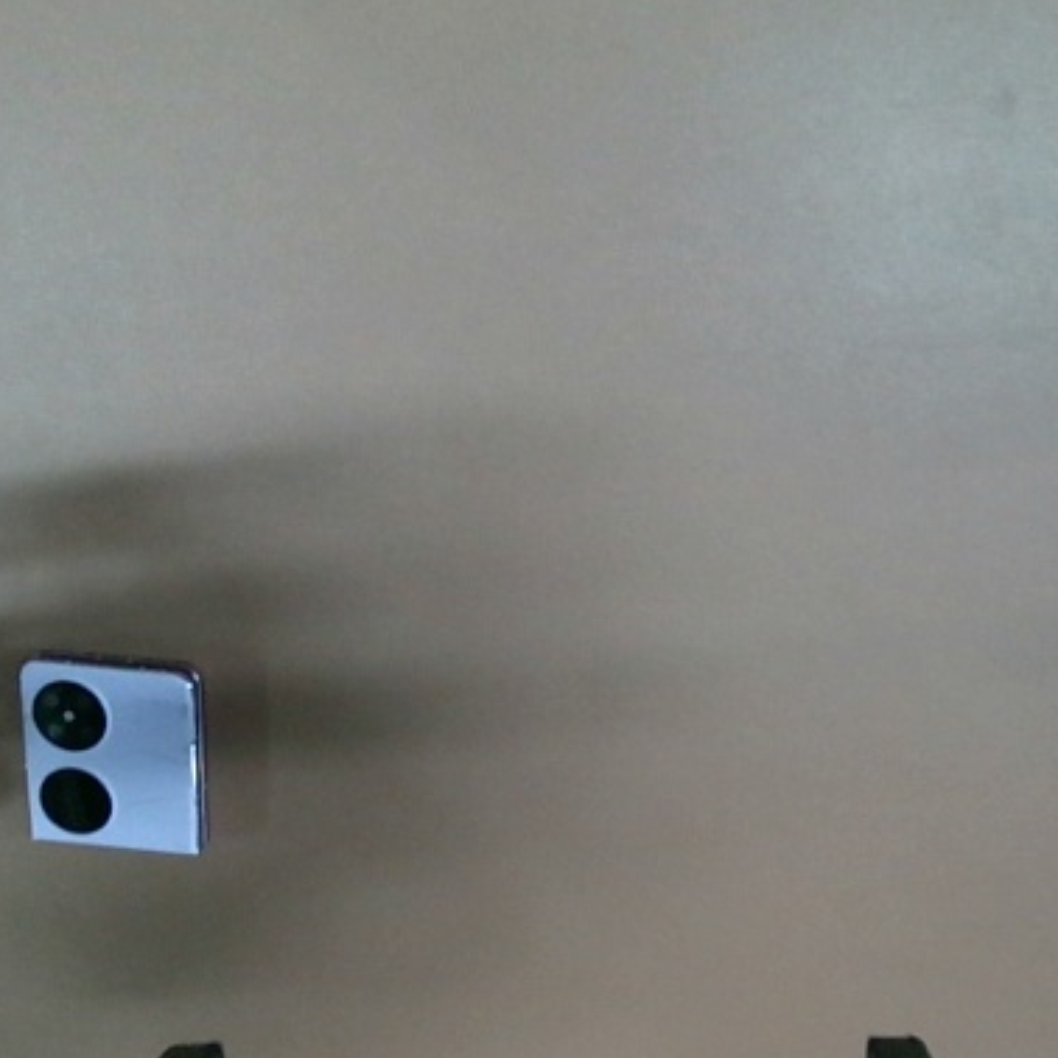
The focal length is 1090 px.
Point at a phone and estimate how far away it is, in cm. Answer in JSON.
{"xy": [113, 723], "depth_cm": 45.6}
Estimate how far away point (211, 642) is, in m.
0.460
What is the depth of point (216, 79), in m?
0.395
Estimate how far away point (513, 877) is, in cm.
49.0
